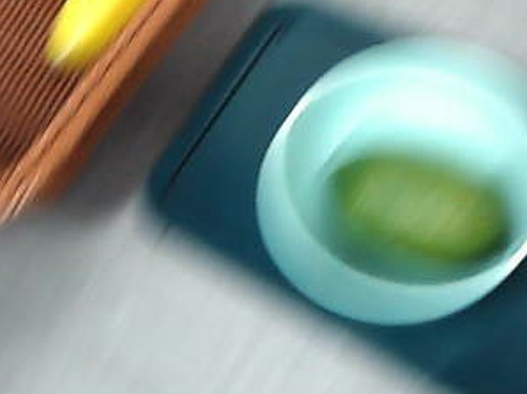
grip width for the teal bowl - 11.9 cm
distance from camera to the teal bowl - 36.2 cm
